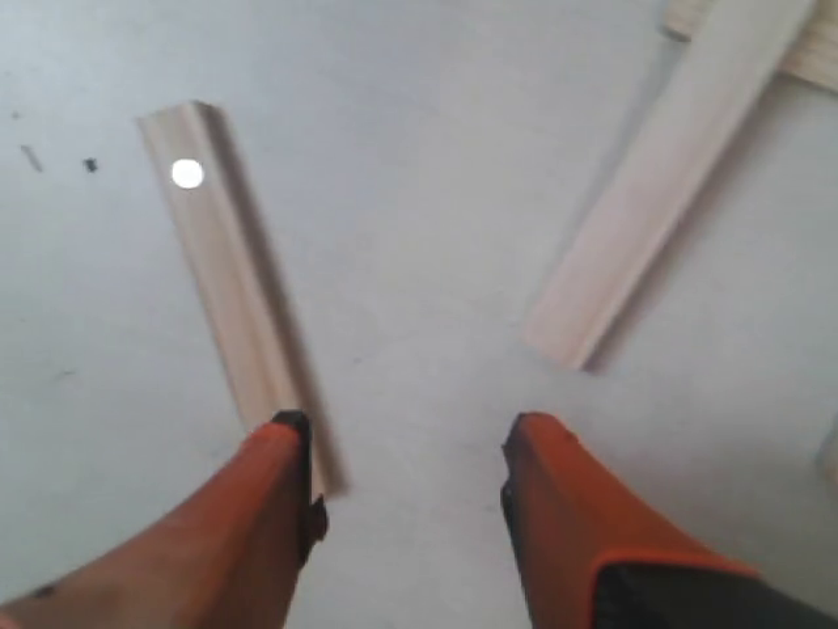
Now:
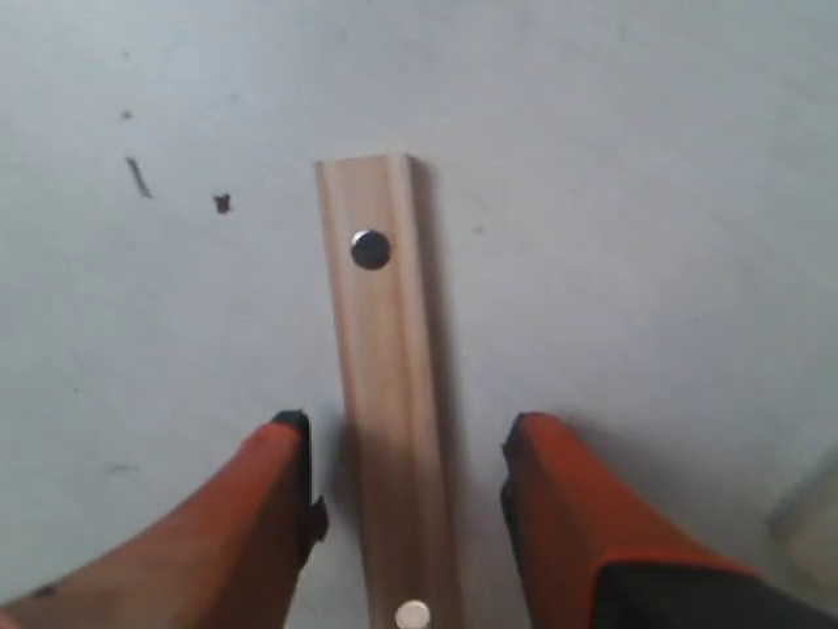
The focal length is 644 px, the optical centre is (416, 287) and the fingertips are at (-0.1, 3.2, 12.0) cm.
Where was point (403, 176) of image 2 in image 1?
[196, 118]
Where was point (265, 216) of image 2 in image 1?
[120, 169]
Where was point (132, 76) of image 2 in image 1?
[16, 88]
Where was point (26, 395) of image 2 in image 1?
out of view
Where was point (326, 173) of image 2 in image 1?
[146, 126]
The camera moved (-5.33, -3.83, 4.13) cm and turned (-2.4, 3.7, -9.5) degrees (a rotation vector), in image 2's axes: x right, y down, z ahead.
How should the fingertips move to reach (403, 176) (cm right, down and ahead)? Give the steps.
Match in image 1: (196, 118)
Lens distortion: small
With the camera's turn undone = (196, 118) rotated by (2.4, -3.7, 9.5) degrees = (180, 46)
Shift in x = 180 - 403 = -223 px
Pixels from centre = 180 - 416 = -236 px
Depth = (focal length * move right - pixels from centre * move ahead) / shift = (644 * (-5.33) - (-236) * 4.13) / (-223) = (-3432.52 - (-974.68)) / (-223) = -2457.84 / (-223) = 11.0 cm
Right of the camera = (x - centre x) * depth / focal length = (403 - 416) * 11.0 / 644 = -0.2 cm
Down from the camera = (y - centre y) * depth / focal length = (176 - 287) * 11.0 / 644 = -1.9 cm
From the fingertips = (right, down, depth) - fingertips = (-0.2, -1.9, 11.0) - (-0.1, 3.2, 12.0) = (-0.1, -5.1, -1.0) cm
Between the fingers? no
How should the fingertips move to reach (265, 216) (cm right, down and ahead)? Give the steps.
Match in image 1: (120, 169)
Lens distortion: small
With the camera's turn undone = (120, 169) rotated by (2.4, -3.7, 9.5) degrees = (92, 84)
Shift in x = 92 - 265 = -173 px
Pixels from centre = 92 - 416 = -324 px
Depth = (focal length * move right - pixels from centre * move ahead) / shift = (644 * (-5.33) - (-324) * 4.13) / (-173) = (-3432.52 - (-1338.12)) / (-173) = -2094.4 / (-173) = 12.1 cm
Right of the camera = (x - centre x) * depth / focal length = (265 - 416) * 12.1 / 644 = -2.8 cm
Down from the camera = (y - centre y) * depth / focal length = (216 - 287) * 12.1 / 644 = -1.3 cm
From the fingertips = (right, down, depth) - fingertips = (-2.8, -1.3, 12.1) - (-0.1, 3.2, 12.0) = (-2.7, -4.5, 0.1) cm
Between the fingers? no
